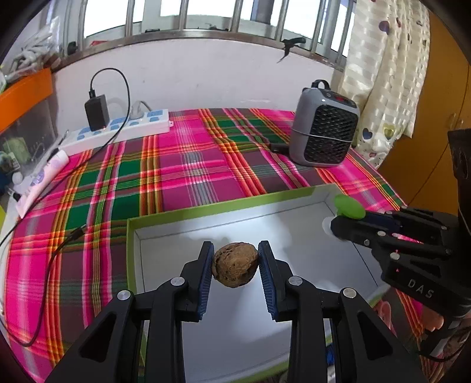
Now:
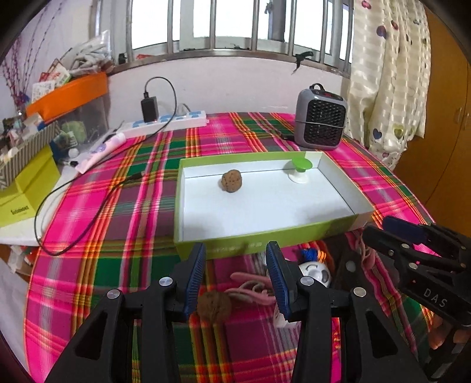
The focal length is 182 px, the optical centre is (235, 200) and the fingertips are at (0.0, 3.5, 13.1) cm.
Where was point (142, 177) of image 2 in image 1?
[83, 234]
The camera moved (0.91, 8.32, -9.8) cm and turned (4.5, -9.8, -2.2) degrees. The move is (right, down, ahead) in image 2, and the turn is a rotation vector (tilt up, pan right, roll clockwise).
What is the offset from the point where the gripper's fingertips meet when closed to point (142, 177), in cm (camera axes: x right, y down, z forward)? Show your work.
Match in image 1: (83, 234)
Lens distortion: too large to triangulate
Estimated depth ≈ 27.2 cm
Right of the camera ≈ -15.6 cm
Down from the camera ≈ -3.9 cm
From the fingertips = (right, down, depth) − fingertips = (-15.6, -3.9, 27.2) − (0.0, 3.5, 13.1) = (-15.6, -7.4, 14.1) cm
Would the fingertips close on that exact spot? no
